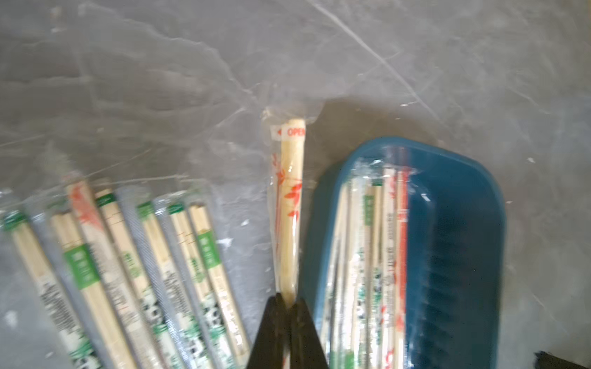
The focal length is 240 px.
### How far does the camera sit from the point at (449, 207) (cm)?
24.3 cm.

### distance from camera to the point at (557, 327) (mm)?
331 mm.

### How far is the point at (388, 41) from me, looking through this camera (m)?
0.253 m.

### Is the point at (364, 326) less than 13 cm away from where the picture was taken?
No.

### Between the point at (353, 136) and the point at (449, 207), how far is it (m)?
0.115 m.

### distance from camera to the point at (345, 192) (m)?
0.211 m.

